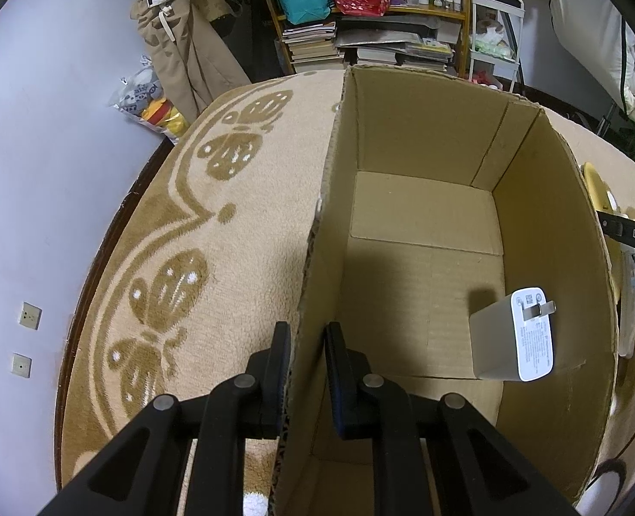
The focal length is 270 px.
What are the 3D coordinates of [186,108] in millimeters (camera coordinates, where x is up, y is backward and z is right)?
(576, -807, -492)

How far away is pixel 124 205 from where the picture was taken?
0.883 meters

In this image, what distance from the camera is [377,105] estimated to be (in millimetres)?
159

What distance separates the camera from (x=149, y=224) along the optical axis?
291mm

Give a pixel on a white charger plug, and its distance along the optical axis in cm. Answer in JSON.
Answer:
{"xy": [514, 336], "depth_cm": 11.2}

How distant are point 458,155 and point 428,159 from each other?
0.027 m

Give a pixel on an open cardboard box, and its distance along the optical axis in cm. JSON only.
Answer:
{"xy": [423, 222], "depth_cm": 20.5}

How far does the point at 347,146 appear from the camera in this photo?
0.469 feet

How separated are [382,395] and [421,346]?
0.374 ft

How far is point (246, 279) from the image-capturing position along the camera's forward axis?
22.1cm

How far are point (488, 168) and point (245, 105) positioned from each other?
0.359 meters

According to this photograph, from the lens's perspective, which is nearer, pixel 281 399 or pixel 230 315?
pixel 281 399

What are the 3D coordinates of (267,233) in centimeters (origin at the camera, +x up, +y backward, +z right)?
(2.3, -23.8, -4.5)

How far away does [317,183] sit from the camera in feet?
0.821

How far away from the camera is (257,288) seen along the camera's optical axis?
0.216 m

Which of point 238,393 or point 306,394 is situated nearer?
point 238,393

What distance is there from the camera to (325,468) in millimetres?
141

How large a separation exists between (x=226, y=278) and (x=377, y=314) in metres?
0.132

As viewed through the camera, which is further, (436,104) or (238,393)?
(436,104)
